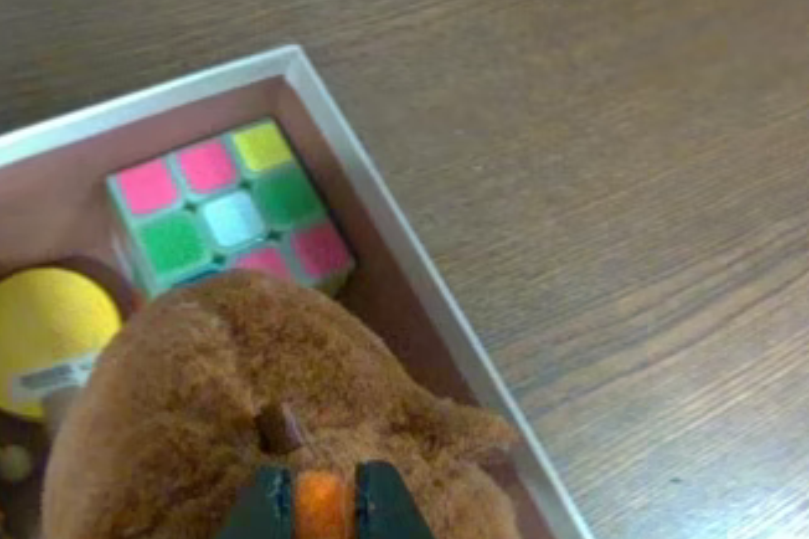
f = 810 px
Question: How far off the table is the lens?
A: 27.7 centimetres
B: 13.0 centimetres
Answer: A

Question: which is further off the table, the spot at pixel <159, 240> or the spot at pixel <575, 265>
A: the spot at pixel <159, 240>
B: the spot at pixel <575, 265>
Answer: A

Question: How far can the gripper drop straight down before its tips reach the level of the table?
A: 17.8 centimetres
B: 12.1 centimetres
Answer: A

